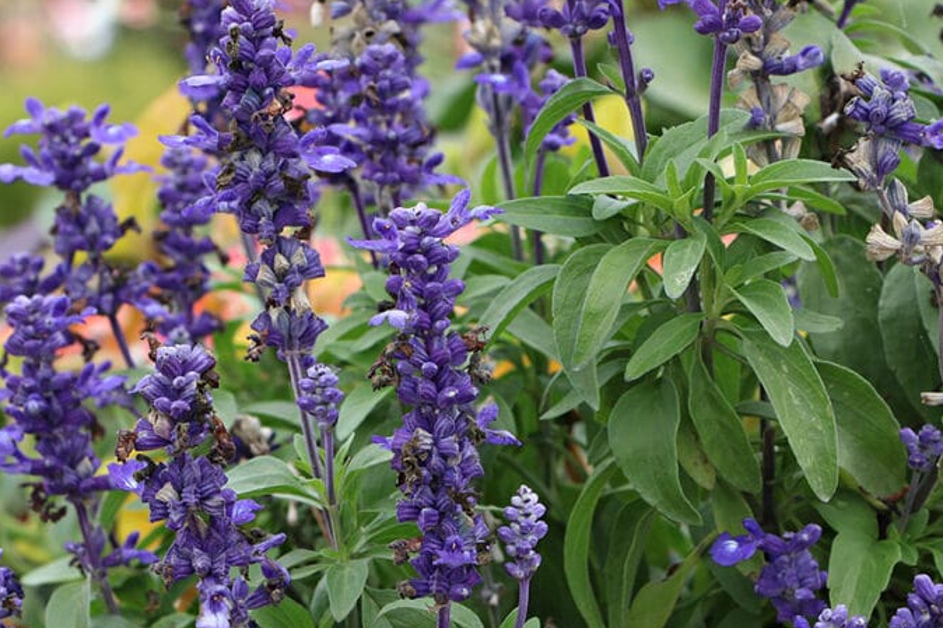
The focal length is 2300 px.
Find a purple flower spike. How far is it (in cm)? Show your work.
Position in the image: (433, 399)
Opposite edges: (416, 207), (448, 602)
Size in the image = √((448 - 416)² + (602 - 207)²) = 396 px
Physical size ≈ 10.6 cm
Distance = focal length × physical size / size in the image = 2300 × 10.6 / 396 = 61.6 cm
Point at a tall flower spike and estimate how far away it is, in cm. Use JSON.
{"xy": [270, 176], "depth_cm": 63.2}
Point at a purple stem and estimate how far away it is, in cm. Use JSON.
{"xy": [715, 105], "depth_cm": 67.9}
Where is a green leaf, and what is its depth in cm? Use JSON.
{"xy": [582, 550], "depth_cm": 69.2}
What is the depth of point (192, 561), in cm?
62.2
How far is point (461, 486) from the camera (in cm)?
61.5
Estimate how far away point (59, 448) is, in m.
0.72
